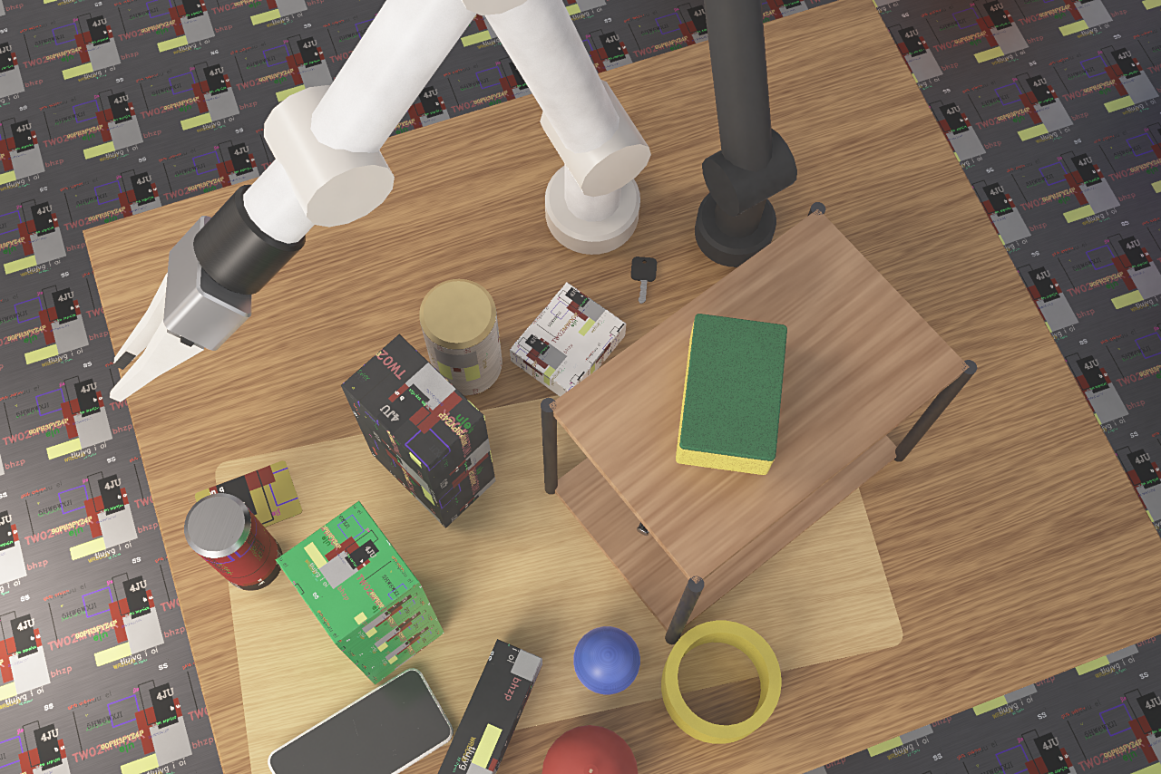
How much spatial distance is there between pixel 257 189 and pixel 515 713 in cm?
47.0

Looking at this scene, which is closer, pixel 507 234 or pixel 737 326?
pixel 737 326

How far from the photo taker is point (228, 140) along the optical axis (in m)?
2.143

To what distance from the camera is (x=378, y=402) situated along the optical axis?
1.012 metres

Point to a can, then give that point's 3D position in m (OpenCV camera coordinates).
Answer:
(463,334), at (-0.100, -0.044, 1.098)

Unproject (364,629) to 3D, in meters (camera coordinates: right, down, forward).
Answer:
(-0.157, 0.176, 0.938)

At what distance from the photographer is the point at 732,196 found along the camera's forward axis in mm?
1139

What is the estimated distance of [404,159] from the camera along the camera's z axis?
129.8cm

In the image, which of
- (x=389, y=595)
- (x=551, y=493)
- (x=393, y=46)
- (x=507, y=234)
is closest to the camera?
(x=393, y=46)

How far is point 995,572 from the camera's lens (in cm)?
115.5

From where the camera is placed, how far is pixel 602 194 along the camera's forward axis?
1.161 metres

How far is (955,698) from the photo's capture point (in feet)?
3.660

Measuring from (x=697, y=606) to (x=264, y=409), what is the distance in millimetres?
438

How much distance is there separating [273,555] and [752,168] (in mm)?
533

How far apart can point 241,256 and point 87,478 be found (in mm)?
1099

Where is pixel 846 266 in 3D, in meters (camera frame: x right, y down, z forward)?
(0.209, -0.095, 1.014)

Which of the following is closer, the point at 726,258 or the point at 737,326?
the point at 737,326

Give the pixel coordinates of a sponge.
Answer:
(732,394)

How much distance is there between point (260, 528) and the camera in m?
1.065
